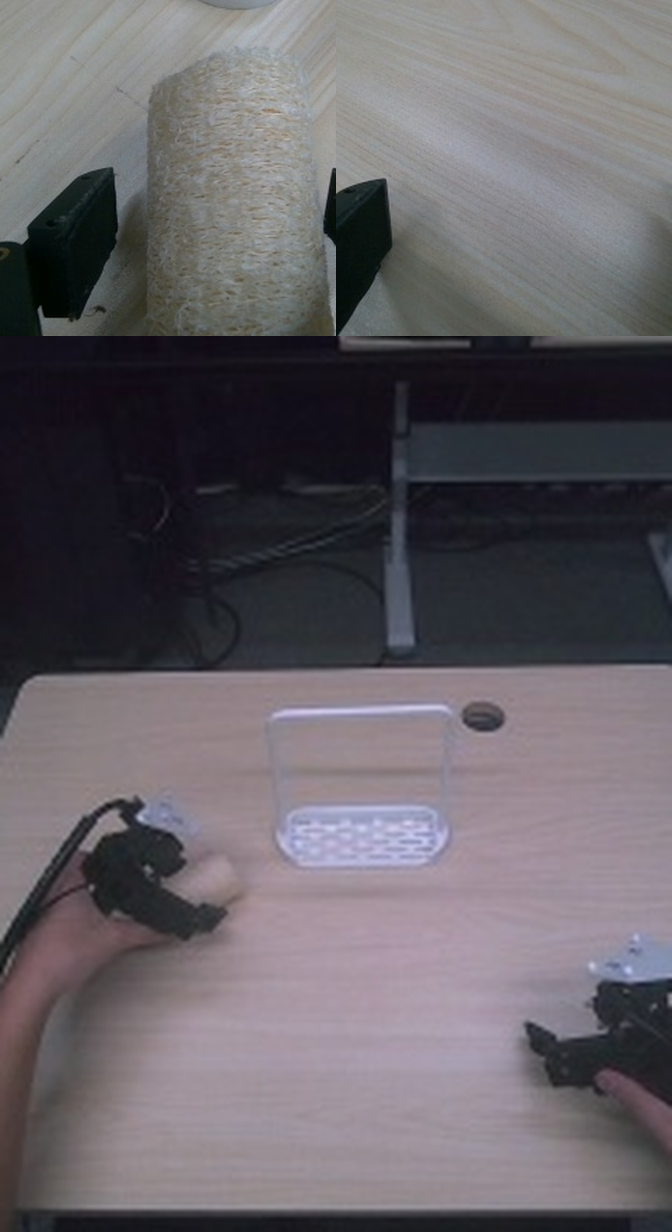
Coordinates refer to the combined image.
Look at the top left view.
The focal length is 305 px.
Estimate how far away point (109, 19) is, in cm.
13.7
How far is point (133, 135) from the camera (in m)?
0.12
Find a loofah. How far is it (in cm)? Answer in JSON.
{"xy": [231, 203], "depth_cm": 6.7}
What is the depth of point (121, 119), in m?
0.12
